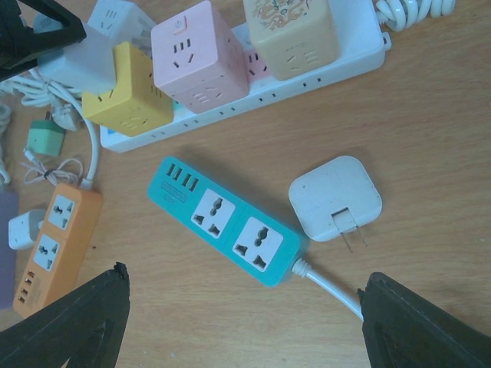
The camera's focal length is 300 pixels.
- Would the yellow cube near column 133, row 109 be right of centre in a horizontally flipped copy of this image?
- yes
- Judging by the camera image, is 'the gripper is not to the right of the plug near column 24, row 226' false or true?
- false
- If this photo were rotated 180 degrees, which would then sit nearer the top edge, the yellow cube near column 133, row 109 or the plug?
- the plug
- If every pixel's y is replaced by the image height minus y, which side of the yellow cube near column 133, row 109 does the plug land on, right or left?
- left
- If you scatter-plot the objects' pixel coordinates on matplotlib's default y-up axes without inverting them, which of the yellow cube near column 133, row 109 or the plug is plotted lower?
- the yellow cube
